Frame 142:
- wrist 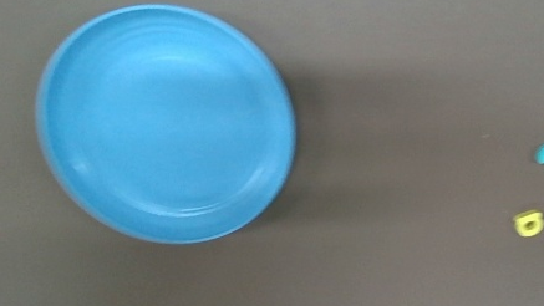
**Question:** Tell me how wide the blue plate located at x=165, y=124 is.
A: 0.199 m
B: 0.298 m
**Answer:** A

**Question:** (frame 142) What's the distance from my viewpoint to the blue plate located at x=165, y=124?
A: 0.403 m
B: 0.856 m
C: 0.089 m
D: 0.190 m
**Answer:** A

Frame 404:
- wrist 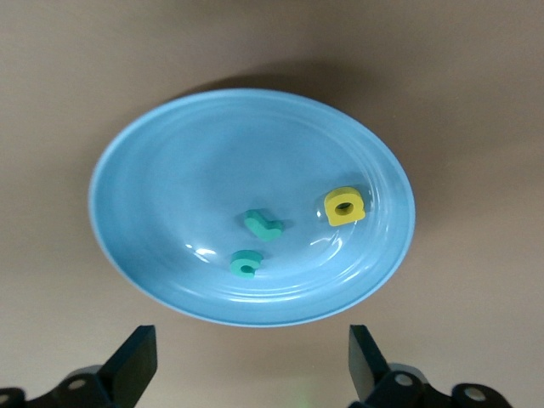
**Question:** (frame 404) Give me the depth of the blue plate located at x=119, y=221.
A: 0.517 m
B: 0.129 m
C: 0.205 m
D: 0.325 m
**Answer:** C

